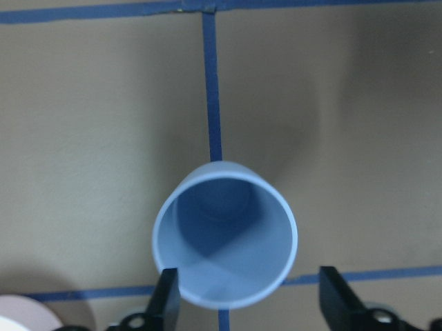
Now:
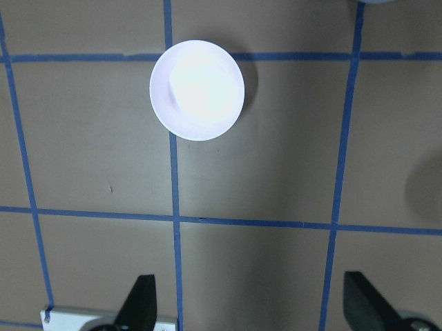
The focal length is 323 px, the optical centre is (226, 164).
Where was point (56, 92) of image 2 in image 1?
out of view
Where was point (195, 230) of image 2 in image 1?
out of view
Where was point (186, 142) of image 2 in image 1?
out of view
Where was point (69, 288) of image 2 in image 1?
out of view
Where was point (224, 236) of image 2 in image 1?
out of view
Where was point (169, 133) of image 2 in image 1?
out of view
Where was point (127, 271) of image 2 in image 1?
out of view
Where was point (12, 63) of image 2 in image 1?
out of view
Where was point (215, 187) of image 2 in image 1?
out of view
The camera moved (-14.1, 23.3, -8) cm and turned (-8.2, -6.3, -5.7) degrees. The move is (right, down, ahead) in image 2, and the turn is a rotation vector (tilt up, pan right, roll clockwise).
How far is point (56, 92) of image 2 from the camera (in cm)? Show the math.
In image 1: out of view, so can't triangulate
Depth ≈ 47.2 cm
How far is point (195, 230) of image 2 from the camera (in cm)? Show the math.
In image 1: out of view, so can't triangulate
Depth ≈ 52.7 cm
